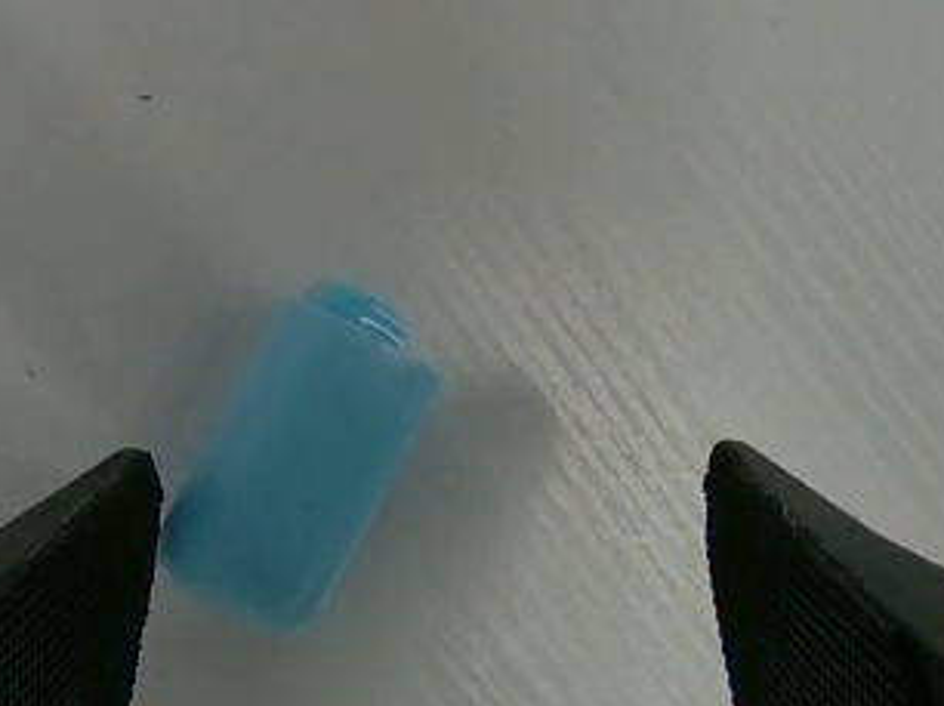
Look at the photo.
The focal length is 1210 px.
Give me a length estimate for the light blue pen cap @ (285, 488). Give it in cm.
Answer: 4.5 centimeters
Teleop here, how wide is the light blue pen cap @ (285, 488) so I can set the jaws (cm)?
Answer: 2.2 centimeters
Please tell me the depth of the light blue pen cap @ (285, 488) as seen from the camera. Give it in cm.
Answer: 15.2 centimeters
